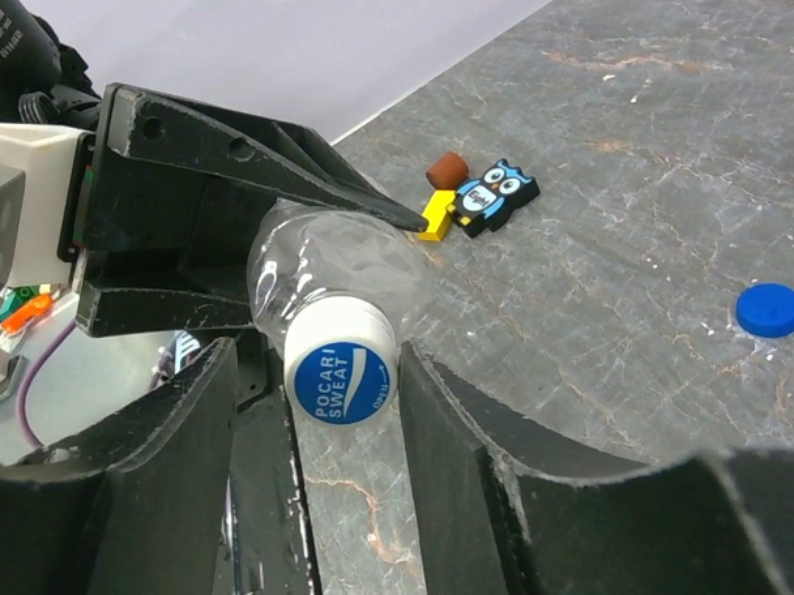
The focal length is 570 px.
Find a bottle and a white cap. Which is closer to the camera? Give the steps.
Bottle: pixel (340, 275), depth ≈ 17.4 cm
White cap: pixel (340, 341), depth ≈ 13.9 cm
Compare the depths: 13.9 < 17.4
Answer: white cap
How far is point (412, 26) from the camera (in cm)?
71.6
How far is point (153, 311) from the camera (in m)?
0.218
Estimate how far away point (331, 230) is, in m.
0.188
